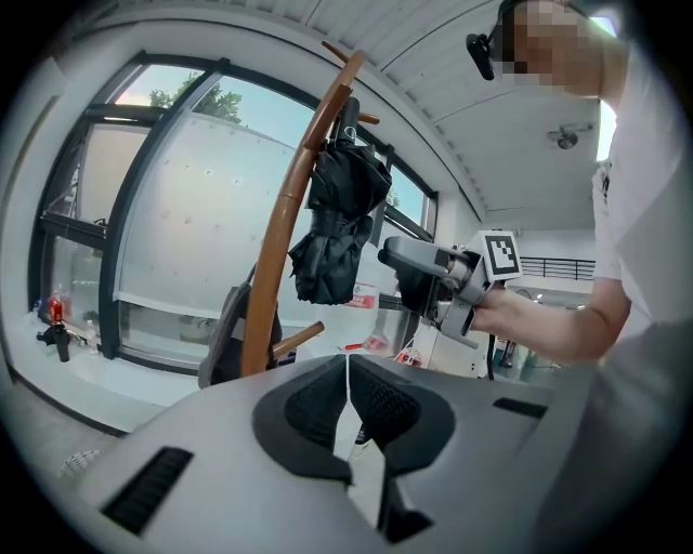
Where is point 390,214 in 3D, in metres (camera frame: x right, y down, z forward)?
(0.411, -0.582, 1.470)

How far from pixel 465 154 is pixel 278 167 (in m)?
1.954

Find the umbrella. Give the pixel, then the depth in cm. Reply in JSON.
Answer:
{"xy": [336, 227], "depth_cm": 18.3}

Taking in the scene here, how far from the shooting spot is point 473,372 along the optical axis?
3.985 ft

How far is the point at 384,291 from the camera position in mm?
1767

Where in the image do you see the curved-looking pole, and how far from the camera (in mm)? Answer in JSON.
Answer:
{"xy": [275, 271], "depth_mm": 173}

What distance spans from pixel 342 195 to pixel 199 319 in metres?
1.155

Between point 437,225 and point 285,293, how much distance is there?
182.0 centimetres

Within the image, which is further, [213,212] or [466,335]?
[213,212]

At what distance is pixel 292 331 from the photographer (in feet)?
3.577

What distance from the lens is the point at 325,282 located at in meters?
0.184

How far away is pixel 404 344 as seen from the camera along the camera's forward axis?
174.6cm

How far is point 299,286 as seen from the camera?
0.183m

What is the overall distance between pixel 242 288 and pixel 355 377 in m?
0.161

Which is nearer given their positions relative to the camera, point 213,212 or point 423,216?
point 213,212

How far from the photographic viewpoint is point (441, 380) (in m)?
0.067

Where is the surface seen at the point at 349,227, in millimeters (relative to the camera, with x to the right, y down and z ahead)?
(3, -58, 191)

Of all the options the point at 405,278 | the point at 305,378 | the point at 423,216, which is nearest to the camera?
the point at 305,378

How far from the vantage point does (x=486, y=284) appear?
16.2 cm
